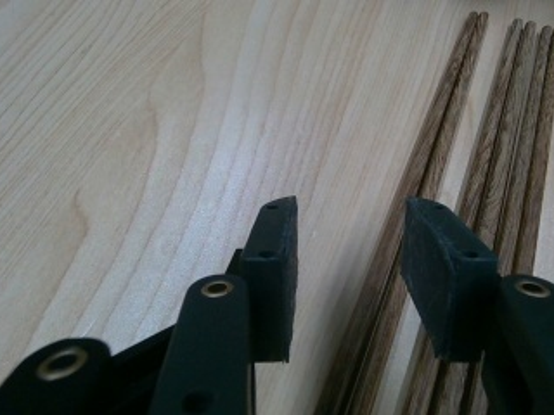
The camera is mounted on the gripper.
Point (175,282) appears at a camera distance of 130 mm.
Point (175,265) lies at roughly 132 mm from the camera.
Seen from the camera, point (423,177) lies at a depth of 140 mm.
Looking at point (153,272) and point (329,89), the camera sits closer to point (153,272).
The estimated depth of point (395,113) from the camera is 154 mm.
Point (483,159) sits 137 mm from the camera.
Straight-line distance, point (483,159) to point (423,177): 24 mm.
